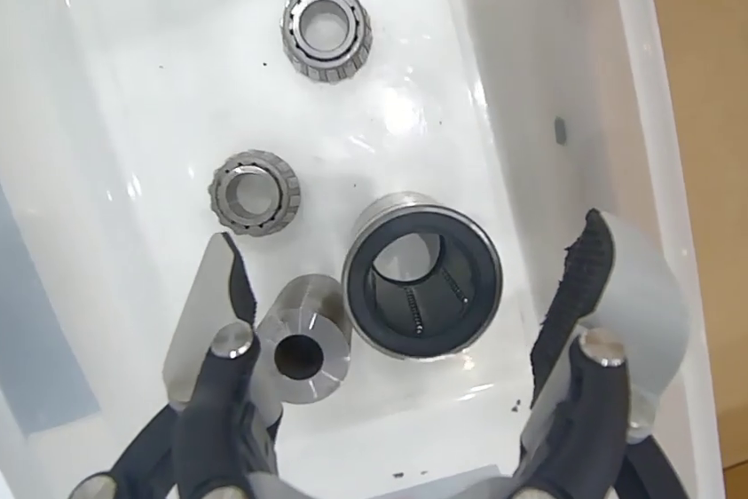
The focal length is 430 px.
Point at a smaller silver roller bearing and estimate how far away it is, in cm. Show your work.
Pixel: (254, 193)
Opposite edges: (209, 193), (300, 193)
Span in the image = 300 - 209 = 91 px
Real span: about 3.7 cm
Depth = focal length * real span / span in the image = 430 * 3.7 / 91 = 17.5 cm
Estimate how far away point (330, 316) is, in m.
0.154
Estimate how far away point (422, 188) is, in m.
0.196
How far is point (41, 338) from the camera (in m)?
0.196
